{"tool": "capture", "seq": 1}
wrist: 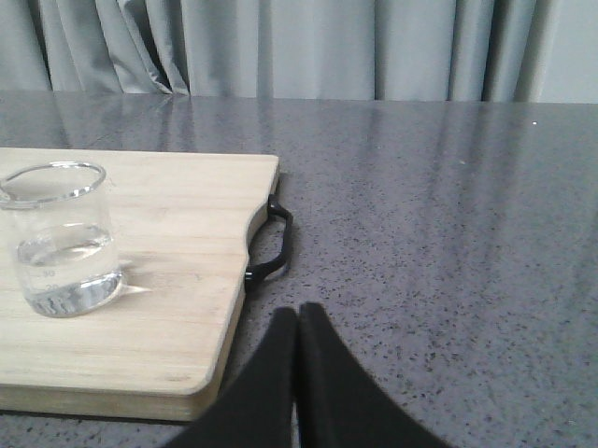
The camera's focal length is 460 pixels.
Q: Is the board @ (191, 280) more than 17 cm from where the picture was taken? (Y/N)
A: Y.
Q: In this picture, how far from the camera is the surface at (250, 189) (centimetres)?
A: 35.1 cm.
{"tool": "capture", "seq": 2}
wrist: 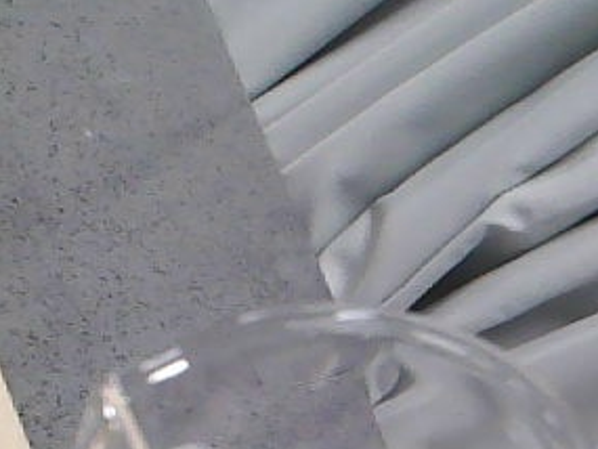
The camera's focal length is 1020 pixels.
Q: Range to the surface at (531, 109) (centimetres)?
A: 62.9 cm.
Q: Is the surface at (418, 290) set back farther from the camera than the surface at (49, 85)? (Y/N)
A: Y.
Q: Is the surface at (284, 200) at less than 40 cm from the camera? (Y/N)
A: N.
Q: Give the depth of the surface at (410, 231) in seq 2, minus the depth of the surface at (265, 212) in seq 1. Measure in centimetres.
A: 33.2 cm.
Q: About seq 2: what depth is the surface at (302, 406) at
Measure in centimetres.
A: 11.5 cm.
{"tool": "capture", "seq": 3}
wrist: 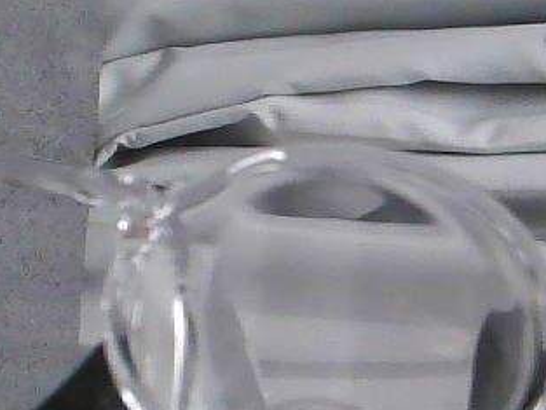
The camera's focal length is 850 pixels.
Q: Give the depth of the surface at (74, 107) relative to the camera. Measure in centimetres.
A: 63.5 cm.
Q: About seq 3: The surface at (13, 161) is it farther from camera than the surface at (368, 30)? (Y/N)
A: N.
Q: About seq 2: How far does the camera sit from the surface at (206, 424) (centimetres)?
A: 11.1 cm.
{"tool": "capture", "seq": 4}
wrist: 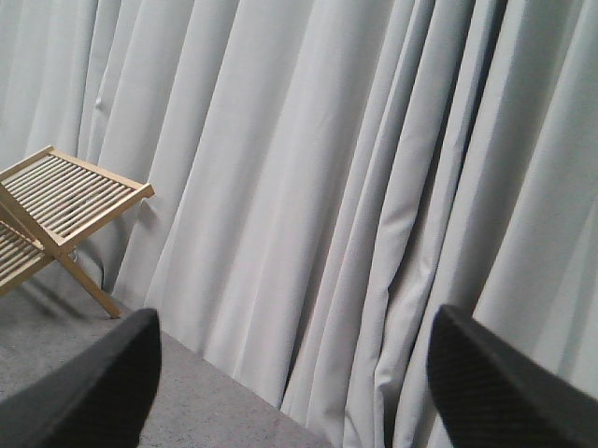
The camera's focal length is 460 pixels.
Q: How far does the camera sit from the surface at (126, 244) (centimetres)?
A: 102.9 cm.
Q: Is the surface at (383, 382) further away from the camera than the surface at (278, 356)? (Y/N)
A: N.
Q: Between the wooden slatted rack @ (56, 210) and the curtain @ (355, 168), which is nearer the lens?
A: The curtain.
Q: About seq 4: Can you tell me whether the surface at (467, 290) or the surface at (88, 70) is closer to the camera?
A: The surface at (467, 290).
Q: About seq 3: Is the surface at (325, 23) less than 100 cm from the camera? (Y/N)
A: Y.
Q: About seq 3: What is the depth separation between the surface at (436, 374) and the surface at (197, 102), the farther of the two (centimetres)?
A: 54.1 cm.
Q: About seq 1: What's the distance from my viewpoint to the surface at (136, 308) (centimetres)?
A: 22.3 cm.
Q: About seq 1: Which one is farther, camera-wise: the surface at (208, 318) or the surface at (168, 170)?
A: The surface at (168, 170).
